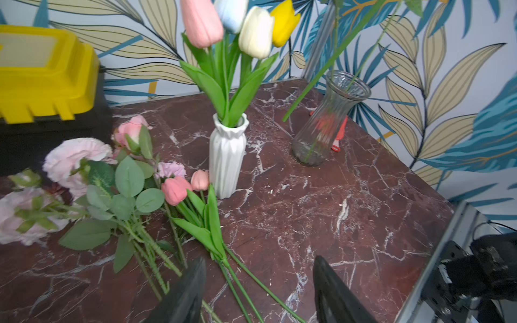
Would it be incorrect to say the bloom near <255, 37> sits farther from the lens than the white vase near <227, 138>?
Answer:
yes
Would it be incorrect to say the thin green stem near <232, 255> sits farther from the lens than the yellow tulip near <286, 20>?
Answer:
no
